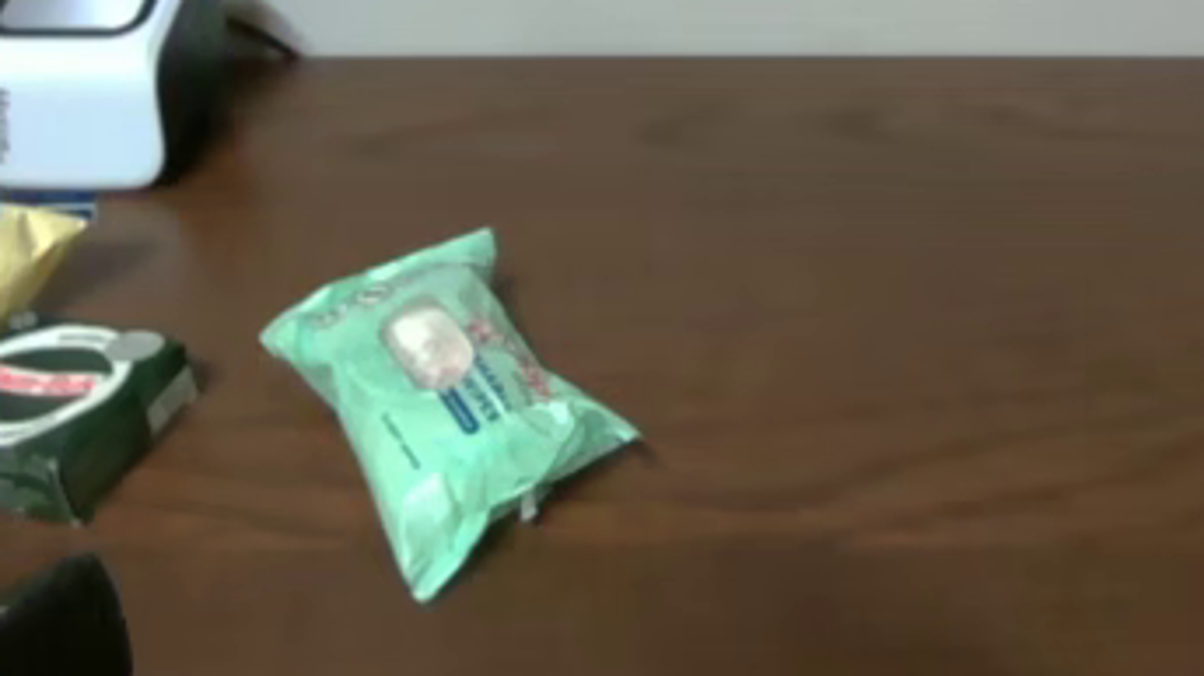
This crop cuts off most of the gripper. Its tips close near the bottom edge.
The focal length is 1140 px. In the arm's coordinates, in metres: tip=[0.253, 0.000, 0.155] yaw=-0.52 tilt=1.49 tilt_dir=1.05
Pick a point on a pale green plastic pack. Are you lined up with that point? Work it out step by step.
Pale green plastic pack: pixel (477, 429)
Going straight down, the gripper lands: below the image
Offset right in the image: about -0.055 m
Offset up in the image: about 0.183 m
Image right, in the arm's axes = (cos(yaw), sin(yaw)) = (cos(-0.52), sin(-0.52)) = (0.868, -0.497)
Image up, in the arm's axes = (-sin(yaw), cos(yaw)) = (0.497, 0.868)
Move = offset right * image right + offset up * image up = -0.055 * (0.868, -0.497) + 0.183 * (0.497, 0.868) = (0.043, 0.186) m
Target = tip + move = (0.253, 0.000) + (0.043, 0.186) = (0.296, 0.186) m
Length of the move = sqrt(0.043^2 + 0.186^2) = 0.191 m
Lined up (within 0.02 m)? 0.191 >= 0.02, so no
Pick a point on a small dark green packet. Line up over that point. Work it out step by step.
Small dark green packet: pixel (47, 411)
Going straight down, the gripper lands: below the image
Offset right in the image: about -0.185 m
Offset up in the image: about 0.197 m
Image right, in the arm's axes = (cos(yaw), sin(yaw)) = (cos(-0.52), sin(-0.52)) = (0.868, -0.497)
Image up, in the arm's axes = (-sin(yaw), cos(yaw)) = (0.497, 0.868)
Move = offset right * image right + offset up * image up = -0.185 * (0.868, -0.497) + 0.197 * (0.497, 0.868) = (-0.063, 0.263) m
Target = tip + move = (0.253, 0.000) + (-0.063, 0.263) = (0.190, 0.263) m
Length of the move = sqrt((-0.063)^2 + 0.263^2) = 0.270 m
Lined up to begin with (within 0.02 m)? 0.270 >= 0.02, so no
